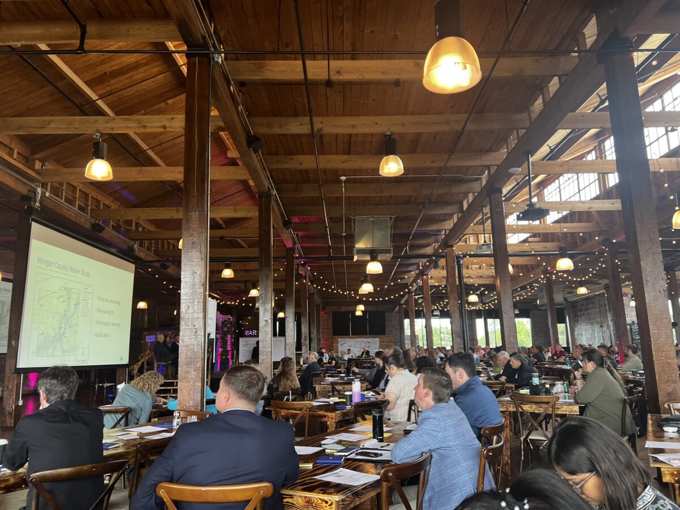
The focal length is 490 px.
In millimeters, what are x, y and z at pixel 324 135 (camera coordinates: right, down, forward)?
(-246, -1960, 8031)

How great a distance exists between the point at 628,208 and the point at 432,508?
11.7 feet

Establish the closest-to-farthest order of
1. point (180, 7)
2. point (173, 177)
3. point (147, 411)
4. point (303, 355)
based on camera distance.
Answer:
point (180, 7) → point (147, 411) → point (173, 177) → point (303, 355)

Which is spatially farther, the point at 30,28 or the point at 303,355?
the point at 303,355

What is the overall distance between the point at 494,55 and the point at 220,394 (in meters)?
5.11

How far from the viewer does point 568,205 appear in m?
11.0

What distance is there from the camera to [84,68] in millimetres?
6441

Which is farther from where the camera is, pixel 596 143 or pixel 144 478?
pixel 596 143

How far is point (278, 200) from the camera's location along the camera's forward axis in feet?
32.4

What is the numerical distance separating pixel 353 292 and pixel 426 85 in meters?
22.3

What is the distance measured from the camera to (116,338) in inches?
385

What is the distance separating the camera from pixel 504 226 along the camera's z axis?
9273 mm

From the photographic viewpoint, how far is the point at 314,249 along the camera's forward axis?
621 inches

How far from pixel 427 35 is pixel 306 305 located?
1292cm

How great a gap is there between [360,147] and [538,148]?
2.86 meters

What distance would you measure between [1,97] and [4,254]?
21.9 feet

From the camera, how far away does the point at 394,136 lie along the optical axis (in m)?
8.15

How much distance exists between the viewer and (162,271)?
47.2 ft

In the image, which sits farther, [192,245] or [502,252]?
[502,252]

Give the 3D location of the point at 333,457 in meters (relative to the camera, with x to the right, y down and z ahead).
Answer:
(-0.04, 1.23, 2.98)

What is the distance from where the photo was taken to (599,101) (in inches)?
358

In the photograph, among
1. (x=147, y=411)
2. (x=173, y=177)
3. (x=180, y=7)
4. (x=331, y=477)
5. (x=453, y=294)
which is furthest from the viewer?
(x=453, y=294)

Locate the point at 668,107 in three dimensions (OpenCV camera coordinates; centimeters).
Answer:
(771, -346, 1151)
